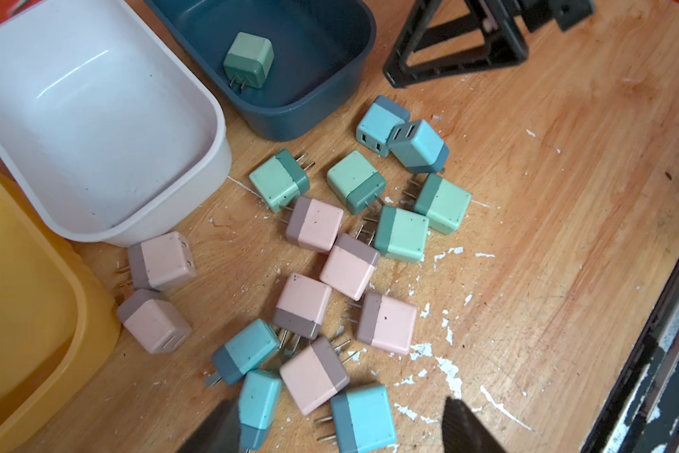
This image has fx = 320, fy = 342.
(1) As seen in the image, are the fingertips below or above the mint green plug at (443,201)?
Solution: below
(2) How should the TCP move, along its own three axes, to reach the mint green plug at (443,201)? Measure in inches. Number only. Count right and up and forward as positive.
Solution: [3.9, -0.8, 8.5]
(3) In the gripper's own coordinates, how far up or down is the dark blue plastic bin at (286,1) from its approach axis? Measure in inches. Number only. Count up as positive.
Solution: 6.0
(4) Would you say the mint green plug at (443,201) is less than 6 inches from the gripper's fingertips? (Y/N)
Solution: N
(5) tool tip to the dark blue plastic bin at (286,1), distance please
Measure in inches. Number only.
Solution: 17.5
